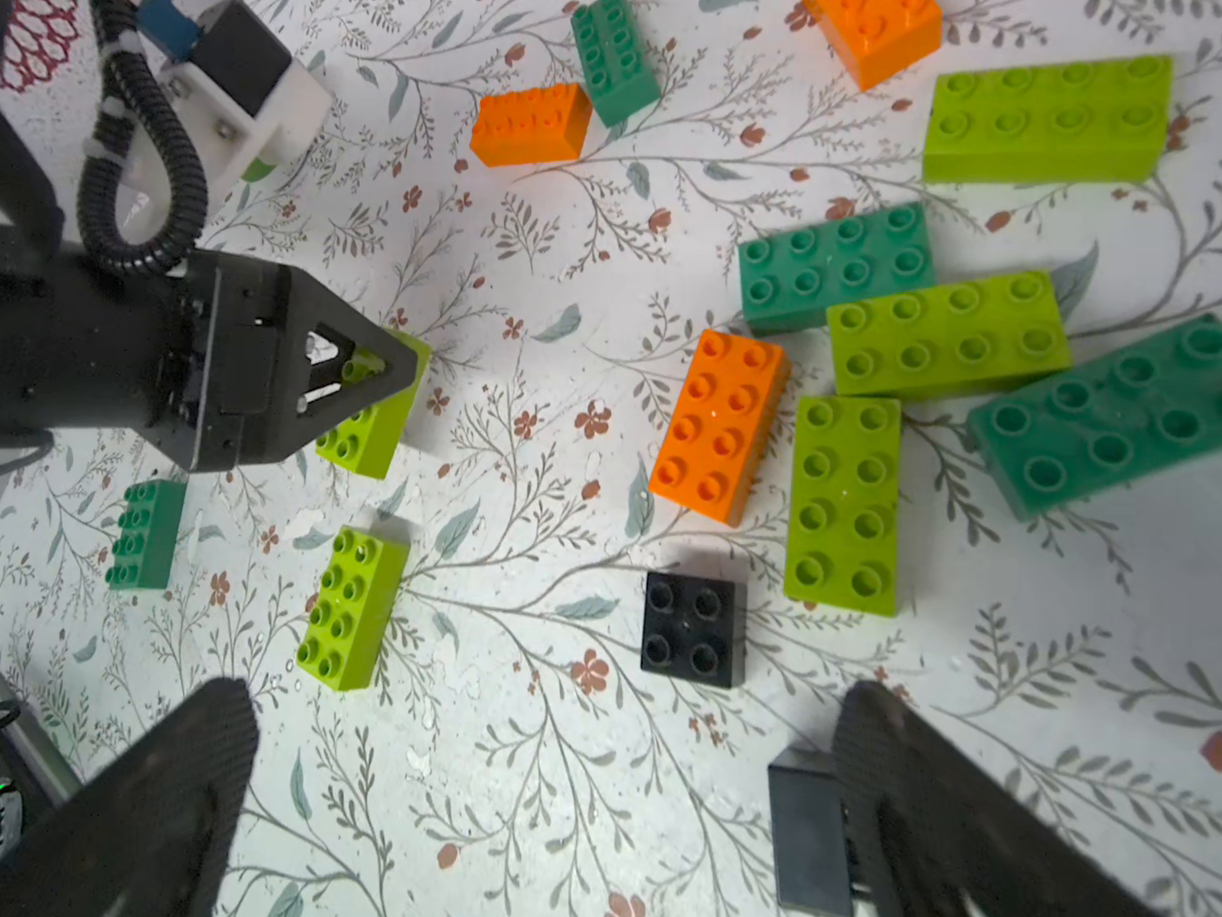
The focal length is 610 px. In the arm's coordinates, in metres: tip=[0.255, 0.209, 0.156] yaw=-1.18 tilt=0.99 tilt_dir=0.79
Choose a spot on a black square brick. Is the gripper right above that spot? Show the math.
Black square brick: at (692, 629)
Going straight down, the gripper lands at: (767, 692)
Error right in the picture ~ -0.017 m
Error up in the picture ~ 0.018 m
Picture right, in the arm's axes = (cos(yaw), sin(yaw)) = (cos(-1.18), sin(-1.18)) = (0.381, -0.925)
Picture up, in the arm's axes = (-sin(yaw), cos(yaw)) = (0.925, 0.381)
Move = error right * picture right + error up * picture up = -0.017 * (0.381, -0.925) + 0.018 * (0.925, 0.381) = (0.010, 0.023) m
Goal = tip + move = (0.255, 0.209) + (0.010, 0.023) = (0.265, 0.232) m
Distance to move = sqrt(0.010**2 + 0.023**2) = 0.025 m
Lined up (within 0.02 m)? 0.025 >= 0.02, so no
